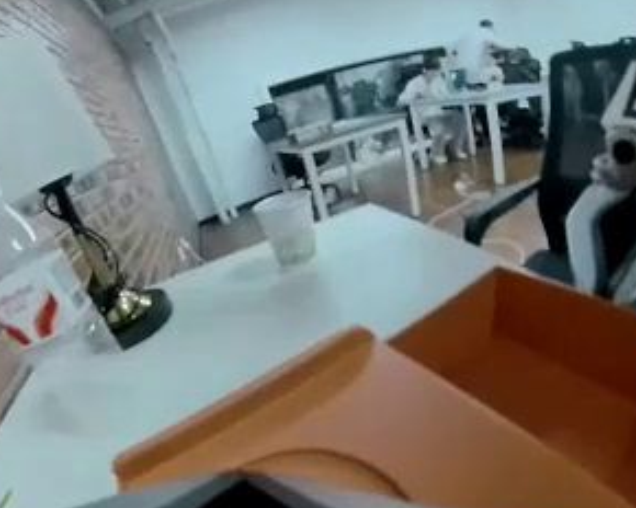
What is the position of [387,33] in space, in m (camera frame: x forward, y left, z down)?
(3.909, -0.940, -2.656)

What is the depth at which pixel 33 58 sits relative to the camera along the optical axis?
255 mm

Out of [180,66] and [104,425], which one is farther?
[180,66]

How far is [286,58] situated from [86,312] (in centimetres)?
409.4

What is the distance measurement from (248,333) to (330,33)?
4271 millimetres

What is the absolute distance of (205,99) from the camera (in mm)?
3411

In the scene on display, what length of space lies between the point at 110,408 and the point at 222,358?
126 mm

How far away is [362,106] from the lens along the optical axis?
3.878m

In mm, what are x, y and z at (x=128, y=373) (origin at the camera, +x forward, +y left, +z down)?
(303, 204, 129)

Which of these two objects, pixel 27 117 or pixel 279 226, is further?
pixel 279 226

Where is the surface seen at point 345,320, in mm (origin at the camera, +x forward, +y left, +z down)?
(341, -29, 67)

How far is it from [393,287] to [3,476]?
0.457m

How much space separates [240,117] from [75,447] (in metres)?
3.837

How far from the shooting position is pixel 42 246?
0.174 metres

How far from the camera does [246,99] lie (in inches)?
140.61

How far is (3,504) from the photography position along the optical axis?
5.52 inches

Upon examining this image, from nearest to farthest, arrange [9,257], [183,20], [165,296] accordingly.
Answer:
[9,257] → [165,296] → [183,20]

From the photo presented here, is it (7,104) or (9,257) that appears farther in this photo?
(7,104)

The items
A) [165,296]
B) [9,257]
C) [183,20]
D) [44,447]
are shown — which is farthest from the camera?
[183,20]

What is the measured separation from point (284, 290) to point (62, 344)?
0.928ft

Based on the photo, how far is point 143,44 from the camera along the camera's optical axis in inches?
119.38

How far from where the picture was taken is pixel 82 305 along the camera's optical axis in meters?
0.192

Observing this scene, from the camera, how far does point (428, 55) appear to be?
4.000 metres
